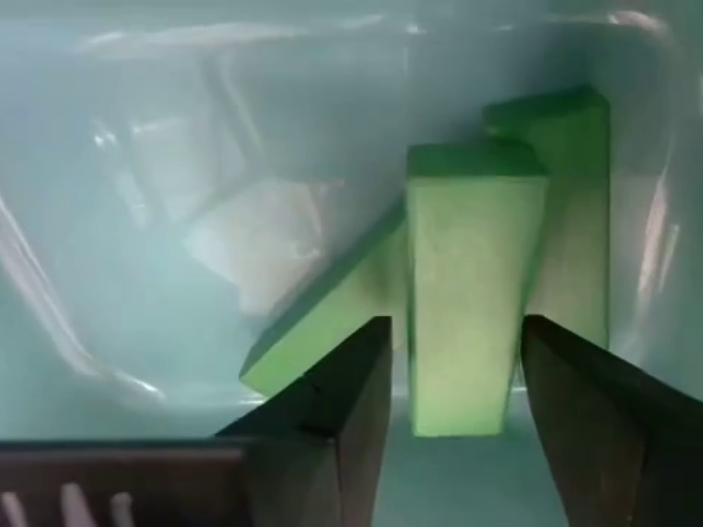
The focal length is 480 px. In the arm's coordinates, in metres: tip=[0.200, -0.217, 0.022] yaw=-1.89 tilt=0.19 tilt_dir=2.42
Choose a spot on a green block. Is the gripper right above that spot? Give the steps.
Green block: pixel (462, 293)
Spot straight below the gripper: (470, 343)
Gap right in the image: about -0.003 m
Gap up in the image: about 0.015 m
Image right, in the arm's axes = (cos(yaw), sin(yaw)) = (cos(-1.89), sin(-1.89)) = (-0.314, -0.949)
Image up, in the arm's axes = (-sin(yaw), cos(yaw)) = (0.949, -0.314)
Move = gap right * image right + gap up * image up = -0.003 * (-0.314, -0.949) + 0.015 * (0.949, -0.314) = (0.015, -0.002) m
Goal = tip + move = (0.200, -0.217) + (0.015, -0.002) = (0.215, -0.219) m
Distance to move = sqrt(0.015^2 + (-0.002)^2) = 0.015 m
Lined up (within 0.02 m)? 0.015 < 0.02, so yes
